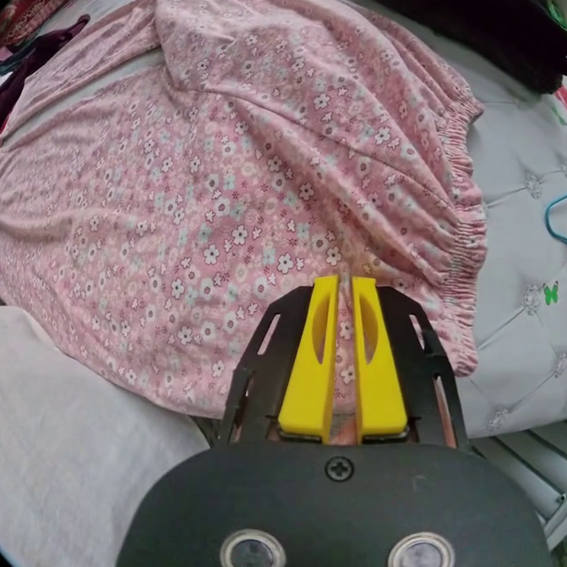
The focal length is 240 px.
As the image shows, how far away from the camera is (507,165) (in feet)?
0.61

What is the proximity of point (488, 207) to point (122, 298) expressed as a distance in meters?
0.39

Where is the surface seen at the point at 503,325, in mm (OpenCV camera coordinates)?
(239, 48, 185)

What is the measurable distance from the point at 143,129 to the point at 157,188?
9.0 centimetres

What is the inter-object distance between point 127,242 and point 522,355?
0.46 metres

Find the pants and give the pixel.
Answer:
[220,184]

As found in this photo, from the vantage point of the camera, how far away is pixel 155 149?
218mm

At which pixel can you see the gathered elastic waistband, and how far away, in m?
(465, 209), 0.140 m

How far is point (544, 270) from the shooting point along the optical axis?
18.0 centimetres

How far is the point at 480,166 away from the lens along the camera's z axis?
0.19m

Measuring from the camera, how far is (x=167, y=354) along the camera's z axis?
206mm

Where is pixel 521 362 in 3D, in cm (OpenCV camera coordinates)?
(28.4, 9.8, 18.1)

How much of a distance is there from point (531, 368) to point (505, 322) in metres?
0.09

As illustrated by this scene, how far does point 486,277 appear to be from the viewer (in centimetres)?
18.9

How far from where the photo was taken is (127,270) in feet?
0.68

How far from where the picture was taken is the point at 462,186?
0.14 m
